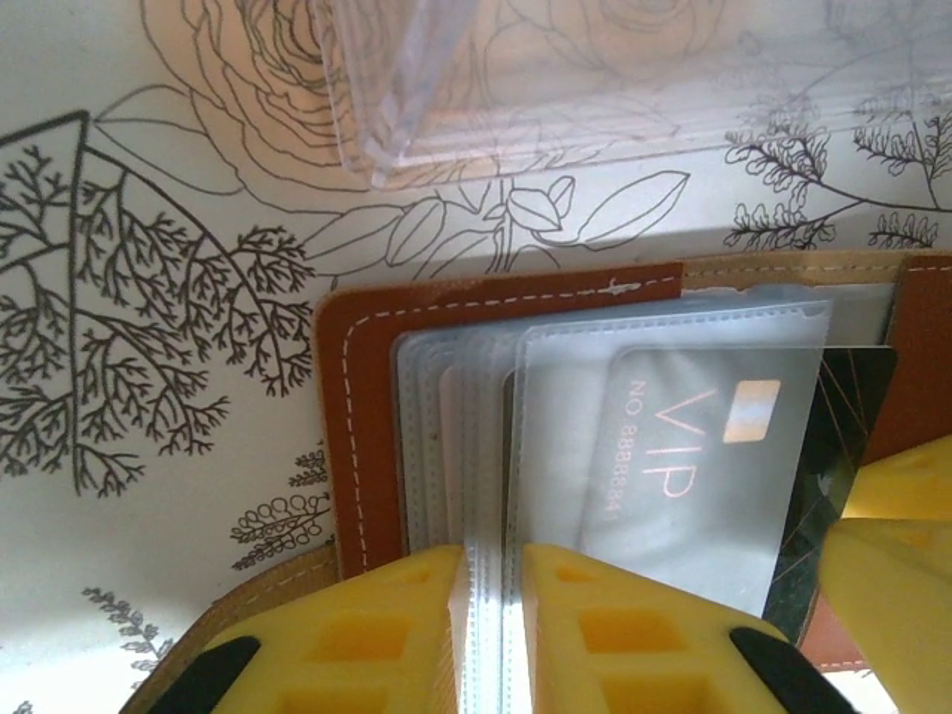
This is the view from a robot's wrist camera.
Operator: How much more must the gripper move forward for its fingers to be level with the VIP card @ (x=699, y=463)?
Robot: About 0.8 centimetres
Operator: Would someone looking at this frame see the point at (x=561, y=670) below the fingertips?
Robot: Yes
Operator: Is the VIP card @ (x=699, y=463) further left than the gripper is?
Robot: No
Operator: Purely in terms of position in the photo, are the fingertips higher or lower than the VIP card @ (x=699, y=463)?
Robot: Lower
